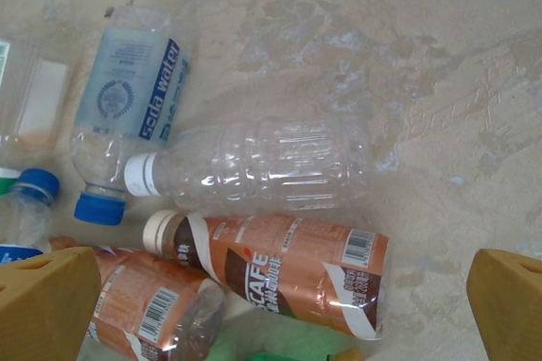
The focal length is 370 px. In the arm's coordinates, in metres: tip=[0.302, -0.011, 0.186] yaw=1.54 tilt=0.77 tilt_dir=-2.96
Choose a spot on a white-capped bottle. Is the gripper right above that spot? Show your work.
White-capped bottle: at (271, 164)
Where the gripper would land: (326, 252)
Offset right in the picture ≈ -0.031 m
Offset up in the picture ≈ 0.049 m
Picture right, in the arm's axes = (cos(yaw), sin(yaw)) = (cos(1.54), sin(1.54)) = (0.031, 1.000)
Picture up, in the arm's axes = (-sin(yaw), cos(yaw)) = (-1.000, 0.031)
Move = offset right × picture right + offset up × picture up = -0.031 × (0.031, 1.000) + 0.049 × (-1.000, 0.031) = (-0.050, -0.029) m
Goal = tip + move = (0.302, -0.011) + (-0.050, -0.029) = (0.252, -0.040) m
Length of the move = √((-0.050)² + (-0.029)²) = 0.058 m
Lined up (within 0.02 m)? 0.058 ≥ 0.02, so no
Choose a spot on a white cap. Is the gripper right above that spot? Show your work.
White cap: at (138, 167)
Where the gripper would land: (326, 252)
Offset right in the picture ≈ -0.127 m
Offset up in the picture ≈ 0.053 m
Picture right, in the arm's axes = (cos(yaw), sin(yaw)) = (cos(1.54), sin(1.54)) = (0.031, 1.000)
Picture up, in the arm's axes = (-sin(yaw), cos(yaw)) = (-1.000, 0.031)
Move = offset right × picture right + offset up × picture up = -0.127 × (0.031, 1.000) + 0.053 × (-1.000, 0.031) = (-0.057, -0.125) m
Goal = tip + move = (0.302, -0.011) + (-0.057, -0.125) = (0.245, -0.136) m
Length of the move = √((-0.057)² + (-0.125)²) = 0.137 m
Lined up (within 0.02 m)? 0.137 ≥ 0.02, so no
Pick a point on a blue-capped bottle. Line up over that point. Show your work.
Blue-capped bottle: at (126, 112)
Where the gripper would land: (326, 252)
Offset right in the picture ≈ -0.135 m
Offset up in the picture ≈ 0.090 m
Picture right, in the arm's axes = (cos(yaw), sin(yaw)) = (cos(1.54), sin(1.54)) = (0.031, 1.000)
Picture up, in the arm's axes = (-sin(yaw), cos(yaw)) = (-1.000, 0.031)
Move = offset right × picture right + offset up × picture up = -0.135 × (0.031, 1.000) + 0.090 × (-1.000, 0.031) = (-0.094, -0.132) m
Goal = tip + move = (0.302, -0.011) + (-0.094, -0.132) = (0.208, -0.143) m
Length of the move = √((-0.094)² + (-0.132)²) = 0.162 m
Lined up to begin with (within 0.02 m)? 0.162 ≥ 0.02, so no
